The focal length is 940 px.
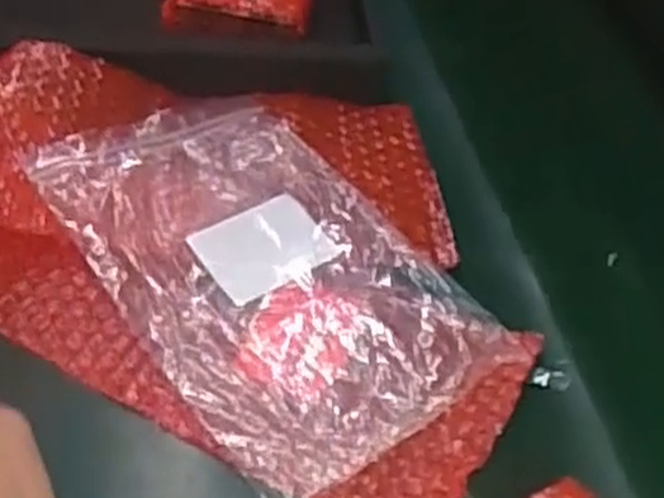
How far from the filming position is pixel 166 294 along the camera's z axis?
47.1 centimetres

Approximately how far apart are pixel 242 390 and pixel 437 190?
7.34 inches

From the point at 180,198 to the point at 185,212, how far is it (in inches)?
0.41

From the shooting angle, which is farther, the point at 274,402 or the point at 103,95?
the point at 103,95

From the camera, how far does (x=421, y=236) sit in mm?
539

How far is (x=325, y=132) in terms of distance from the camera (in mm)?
587

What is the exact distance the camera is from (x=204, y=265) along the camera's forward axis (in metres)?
0.491

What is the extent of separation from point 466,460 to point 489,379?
0.161 ft

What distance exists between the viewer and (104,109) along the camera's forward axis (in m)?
0.538

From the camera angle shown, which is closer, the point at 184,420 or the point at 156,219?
the point at 184,420

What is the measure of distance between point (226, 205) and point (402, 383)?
146 millimetres

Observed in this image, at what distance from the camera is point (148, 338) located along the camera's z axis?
45.5cm

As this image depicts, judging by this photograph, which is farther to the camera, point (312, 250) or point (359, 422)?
point (312, 250)

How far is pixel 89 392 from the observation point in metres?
0.433

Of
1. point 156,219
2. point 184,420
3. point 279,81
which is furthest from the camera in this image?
point 279,81

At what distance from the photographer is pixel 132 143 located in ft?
1.740

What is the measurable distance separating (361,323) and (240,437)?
88 mm

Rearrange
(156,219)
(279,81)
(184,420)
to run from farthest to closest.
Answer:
(279,81) → (156,219) → (184,420)

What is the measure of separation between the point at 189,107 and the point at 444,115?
0.162 meters

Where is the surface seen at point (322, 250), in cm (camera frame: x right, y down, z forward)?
(-0.6, 0.1, 50.6)

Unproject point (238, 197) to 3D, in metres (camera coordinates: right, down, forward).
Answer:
(-0.053, -0.029, 0.529)

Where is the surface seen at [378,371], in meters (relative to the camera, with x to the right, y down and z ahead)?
(0.022, 0.060, 0.456)

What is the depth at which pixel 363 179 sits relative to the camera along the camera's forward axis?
55.7cm
